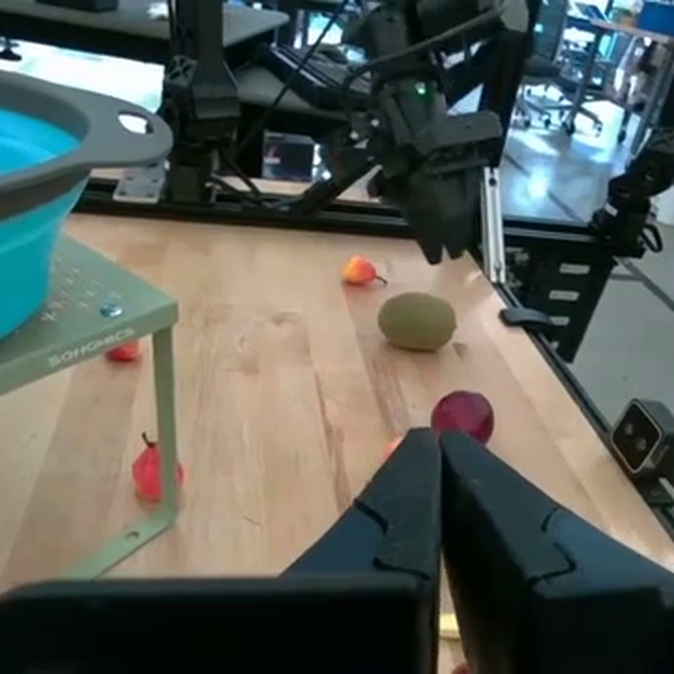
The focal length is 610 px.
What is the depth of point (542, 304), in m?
0.885
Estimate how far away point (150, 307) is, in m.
0.282
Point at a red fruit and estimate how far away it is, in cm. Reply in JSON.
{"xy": [465, 412], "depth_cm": 43.8}
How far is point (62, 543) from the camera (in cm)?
34.0
